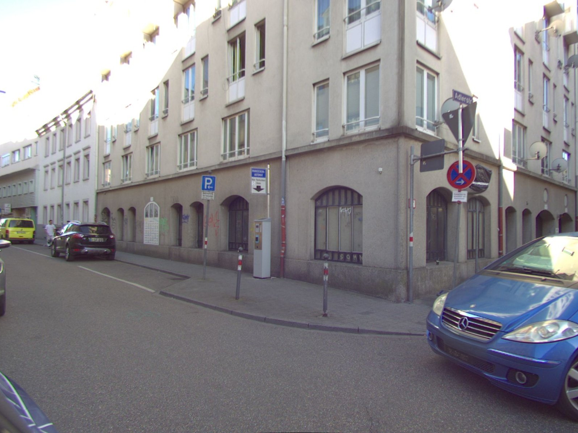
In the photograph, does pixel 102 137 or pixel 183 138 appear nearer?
pixel 183 138

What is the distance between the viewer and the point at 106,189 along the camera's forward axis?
21658mm

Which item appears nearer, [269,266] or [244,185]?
[269,266]

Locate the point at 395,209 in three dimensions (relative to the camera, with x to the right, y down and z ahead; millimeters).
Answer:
(2307, -153, 7688)

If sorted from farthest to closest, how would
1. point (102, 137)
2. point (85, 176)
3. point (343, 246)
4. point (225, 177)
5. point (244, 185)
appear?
point (85, 176) > point (102, 137) > point (225, 177) > point (244, 185) > point (343, 246)

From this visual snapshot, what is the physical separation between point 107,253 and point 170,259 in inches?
119

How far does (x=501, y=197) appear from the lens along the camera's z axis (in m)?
11.1

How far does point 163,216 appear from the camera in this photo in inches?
634

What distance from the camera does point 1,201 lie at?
138 ft

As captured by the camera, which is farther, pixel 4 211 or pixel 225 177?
pixel 4 211

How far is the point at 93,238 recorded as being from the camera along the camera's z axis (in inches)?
612

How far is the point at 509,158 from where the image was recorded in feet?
38.5

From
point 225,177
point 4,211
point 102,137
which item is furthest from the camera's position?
point 4,211

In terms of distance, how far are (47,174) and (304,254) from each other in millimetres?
32666

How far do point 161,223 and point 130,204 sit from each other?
4.01 metres

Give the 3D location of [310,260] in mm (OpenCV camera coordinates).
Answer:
(582, 1142, 9532)

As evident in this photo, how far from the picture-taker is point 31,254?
1937 cm

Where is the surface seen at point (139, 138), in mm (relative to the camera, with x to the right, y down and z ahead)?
(-7481, -3800, 18411)

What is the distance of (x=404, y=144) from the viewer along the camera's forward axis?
762 centimetres

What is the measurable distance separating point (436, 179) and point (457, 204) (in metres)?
1.51

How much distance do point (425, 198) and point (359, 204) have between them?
1494 mm

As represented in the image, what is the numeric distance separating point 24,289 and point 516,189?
48.2 feet

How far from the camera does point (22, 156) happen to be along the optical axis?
38.1m
